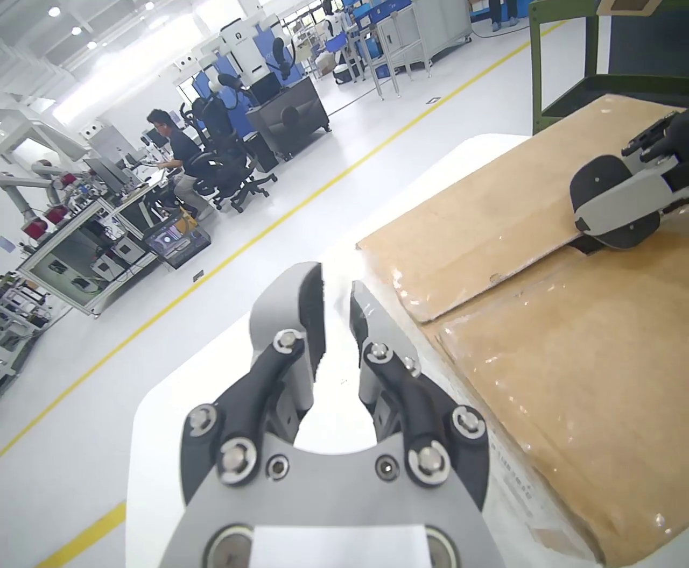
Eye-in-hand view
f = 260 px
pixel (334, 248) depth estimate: 0.57 metres
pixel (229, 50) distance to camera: 2.80 metres
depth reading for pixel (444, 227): 0.23 metres
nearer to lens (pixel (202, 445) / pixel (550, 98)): pixel (202, 445)
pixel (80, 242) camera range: 2.79 metres
